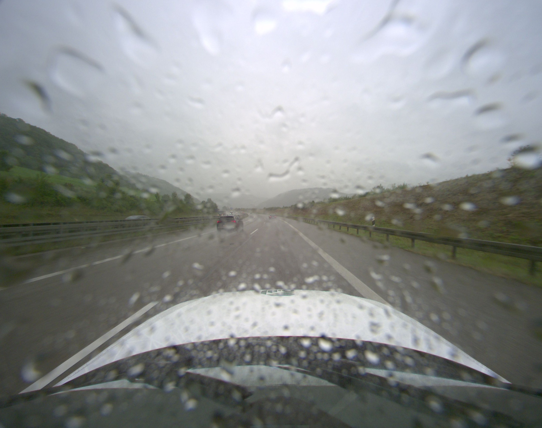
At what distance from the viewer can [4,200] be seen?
27521 millimetres

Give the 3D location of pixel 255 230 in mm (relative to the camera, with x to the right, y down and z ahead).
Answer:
(-1794, 1667, 18921)

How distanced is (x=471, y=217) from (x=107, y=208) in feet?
178

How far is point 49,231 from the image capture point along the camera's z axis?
10648 mm

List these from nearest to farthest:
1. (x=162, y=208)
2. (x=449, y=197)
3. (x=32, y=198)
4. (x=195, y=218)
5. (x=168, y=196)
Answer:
(x=449, y=197)
(x=195, y=218)
(x=32, y=198)
(x=162, y=208)
(x=168, y=196)

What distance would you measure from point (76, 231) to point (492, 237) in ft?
71.6

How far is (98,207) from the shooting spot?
131ft

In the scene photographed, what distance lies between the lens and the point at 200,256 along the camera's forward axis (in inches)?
292

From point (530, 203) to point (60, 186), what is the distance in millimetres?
55145

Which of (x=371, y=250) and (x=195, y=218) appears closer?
(x=371, y=250)

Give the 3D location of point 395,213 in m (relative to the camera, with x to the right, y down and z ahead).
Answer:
(11.78, 0.07, 19.83)

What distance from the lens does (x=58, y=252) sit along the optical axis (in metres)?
9.26

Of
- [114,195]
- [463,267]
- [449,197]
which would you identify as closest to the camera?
[463,267]

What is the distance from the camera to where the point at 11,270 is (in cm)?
768

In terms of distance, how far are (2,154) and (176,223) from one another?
35.1 metres

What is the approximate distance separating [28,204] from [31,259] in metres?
32.7

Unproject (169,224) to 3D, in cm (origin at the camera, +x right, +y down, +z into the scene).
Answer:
(-995, 114, 1910)

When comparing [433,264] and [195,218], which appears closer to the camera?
[433,264]

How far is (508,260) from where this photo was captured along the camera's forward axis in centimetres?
694

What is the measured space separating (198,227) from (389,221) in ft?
70.0

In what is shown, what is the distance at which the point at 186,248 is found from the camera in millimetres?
9393

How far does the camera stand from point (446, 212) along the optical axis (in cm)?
1391

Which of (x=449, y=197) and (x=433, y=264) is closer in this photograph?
(x=433, y=264)
